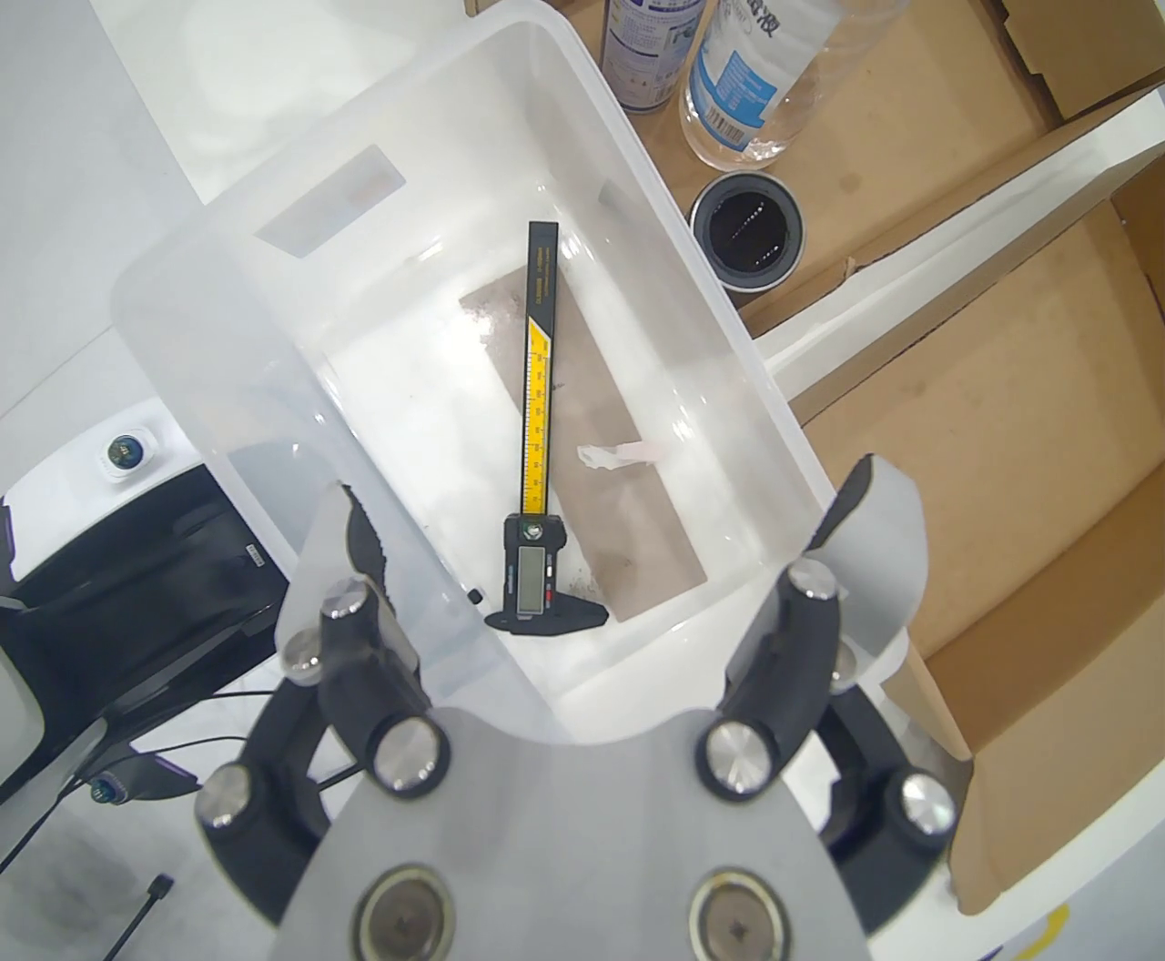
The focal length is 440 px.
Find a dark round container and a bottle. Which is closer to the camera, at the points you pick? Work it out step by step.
Dark round container: at (746, 221), depth: about 18.5 cm
Bottle: at (766, 65), depth: about 16.2 cm
Depths: 16.2 < 18.5
Closer: bottle
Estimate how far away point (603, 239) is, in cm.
23.0
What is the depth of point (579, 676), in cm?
27.5
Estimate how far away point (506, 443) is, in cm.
25.5
